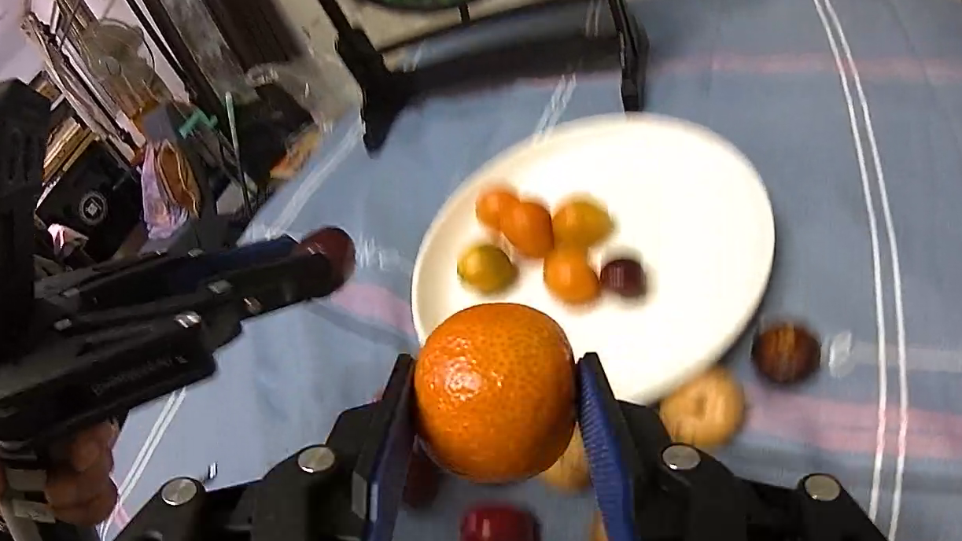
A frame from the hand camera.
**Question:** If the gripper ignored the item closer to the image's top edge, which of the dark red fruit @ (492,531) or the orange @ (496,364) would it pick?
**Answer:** the dark red fruit

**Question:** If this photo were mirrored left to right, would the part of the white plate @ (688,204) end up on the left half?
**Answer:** yes

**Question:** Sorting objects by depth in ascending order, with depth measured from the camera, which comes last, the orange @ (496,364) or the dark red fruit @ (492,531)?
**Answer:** the dark red fruit

